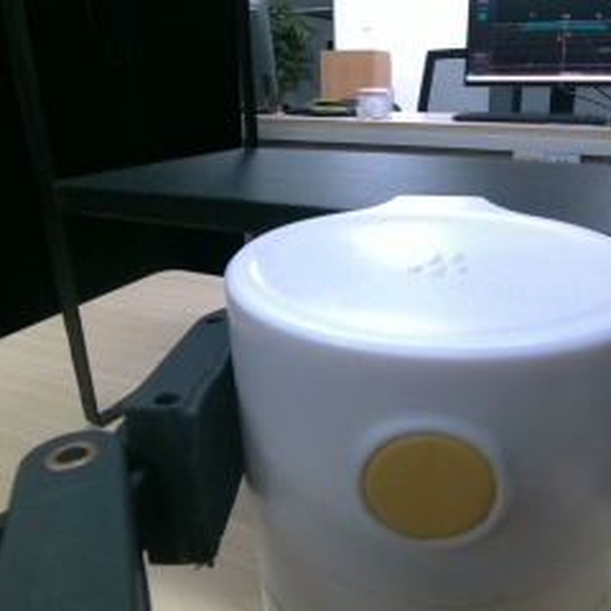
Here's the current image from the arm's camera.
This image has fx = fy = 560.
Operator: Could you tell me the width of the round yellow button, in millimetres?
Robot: 15 mm
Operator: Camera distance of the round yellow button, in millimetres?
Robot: 64 mm
